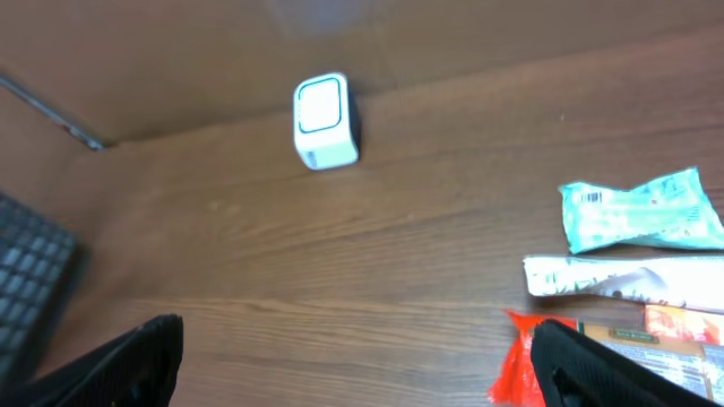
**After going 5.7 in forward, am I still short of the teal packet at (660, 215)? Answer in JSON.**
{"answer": true}

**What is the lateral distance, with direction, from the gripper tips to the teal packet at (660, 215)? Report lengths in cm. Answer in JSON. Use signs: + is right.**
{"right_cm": 29.5}

